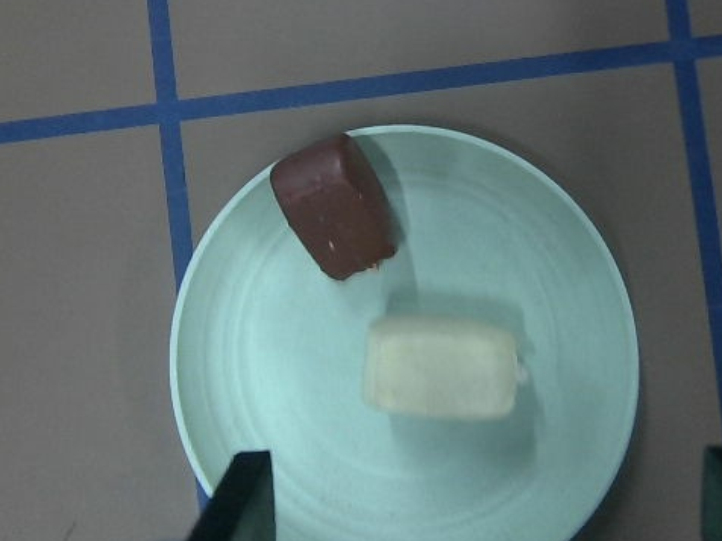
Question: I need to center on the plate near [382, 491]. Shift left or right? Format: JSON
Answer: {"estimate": "left"}

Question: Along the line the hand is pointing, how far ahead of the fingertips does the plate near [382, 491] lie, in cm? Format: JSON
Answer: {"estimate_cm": 14.9}

